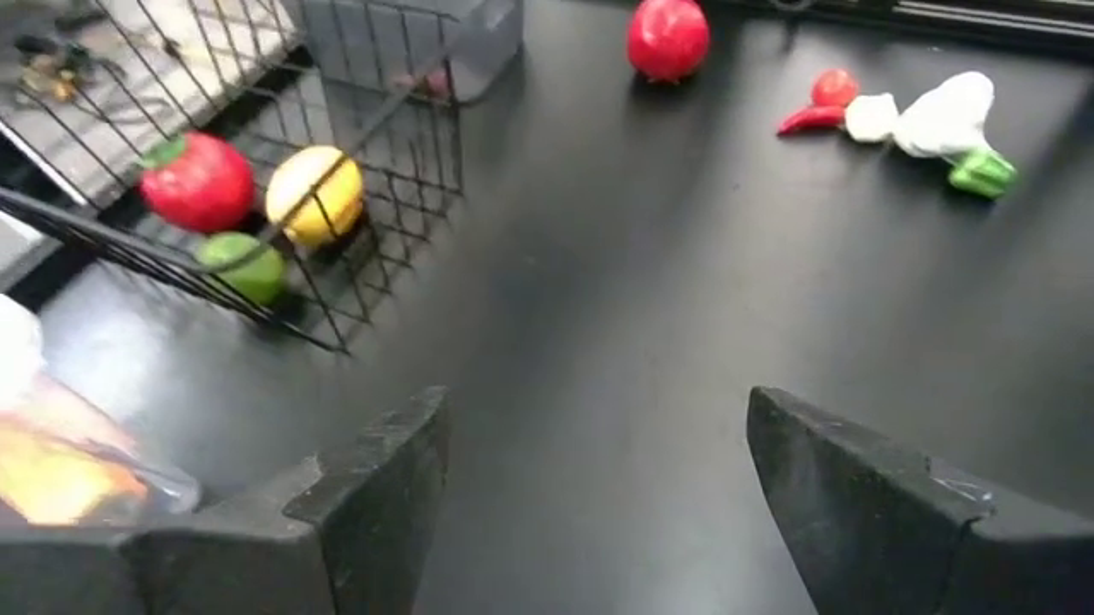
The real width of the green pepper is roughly 0.03 m.
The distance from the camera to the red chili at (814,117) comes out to 0.44 m.
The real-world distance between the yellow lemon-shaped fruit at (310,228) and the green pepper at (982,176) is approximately 0.46 m.
